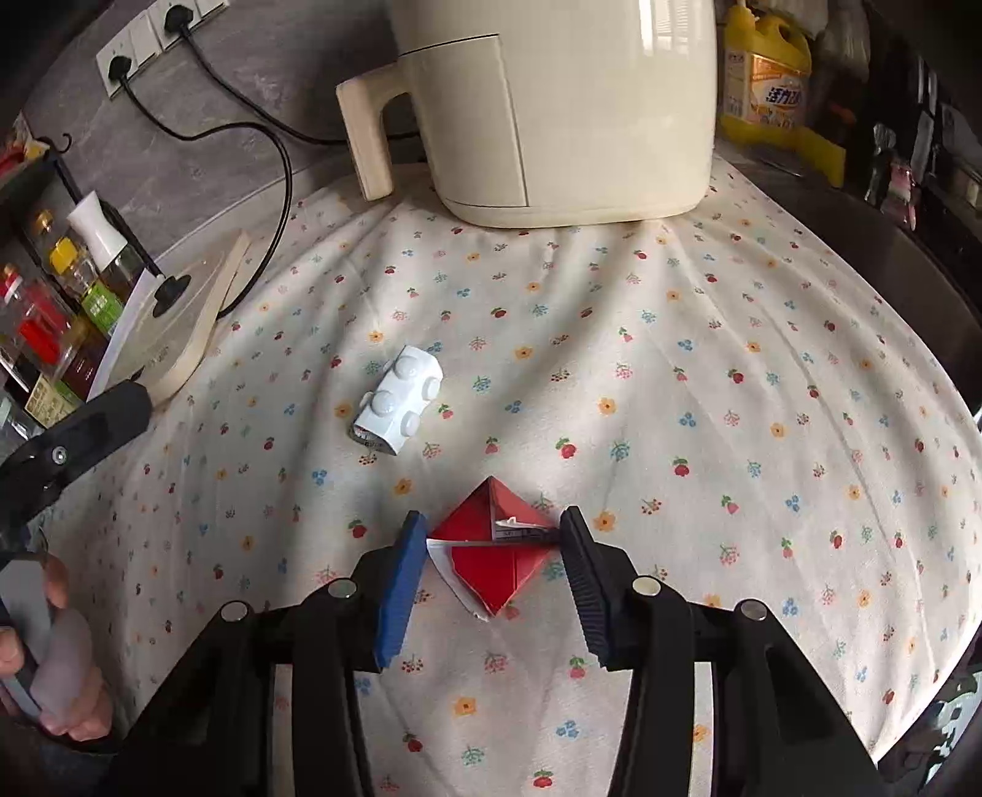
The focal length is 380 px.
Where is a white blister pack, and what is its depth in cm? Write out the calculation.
Position in the image: (399, 405)
Opposite edges: (376, 386), (422, 413)
Apparent size = sqrt((422 - 376)**2 + (413 - 386)**2) = 53 px
Physical size ~ 2.1 cm
Depth = focal length * physical size / apparent size = 380 * 2.1 / 53 = 15.1 cm
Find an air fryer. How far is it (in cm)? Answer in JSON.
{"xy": [553, 105], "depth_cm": 14.1}
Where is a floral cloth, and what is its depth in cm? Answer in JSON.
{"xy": [706, 344], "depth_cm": 15.5}
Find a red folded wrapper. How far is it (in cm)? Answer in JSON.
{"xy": [491, 546], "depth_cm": 11.8}
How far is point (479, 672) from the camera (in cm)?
10.4
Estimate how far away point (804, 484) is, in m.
0.11
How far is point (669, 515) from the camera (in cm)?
12.1
